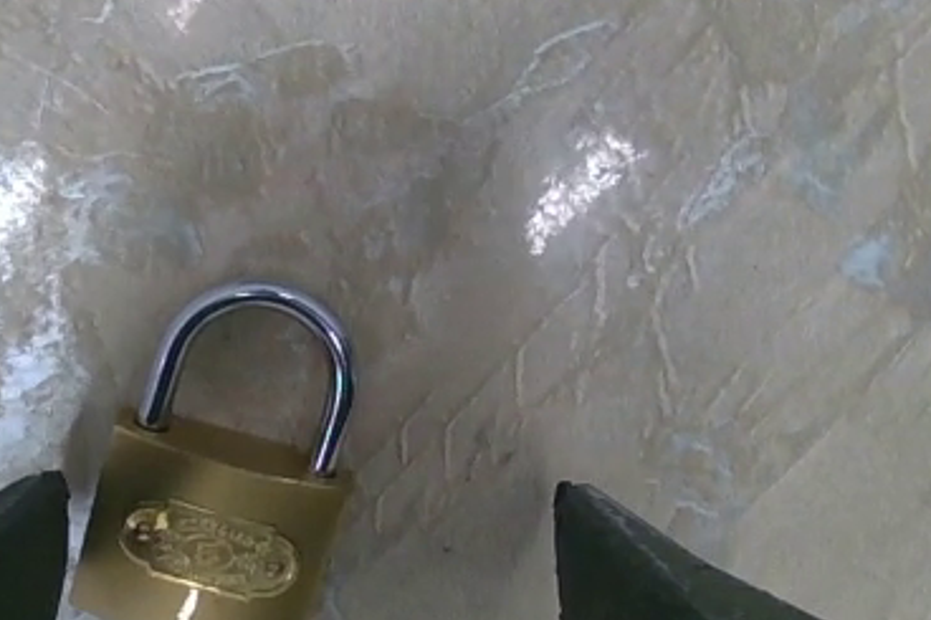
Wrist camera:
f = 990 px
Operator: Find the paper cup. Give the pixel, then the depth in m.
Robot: I don't see the paper cup anywhere in the frame.
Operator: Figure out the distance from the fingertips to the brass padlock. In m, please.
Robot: Around 0.015 metres, I'd say.
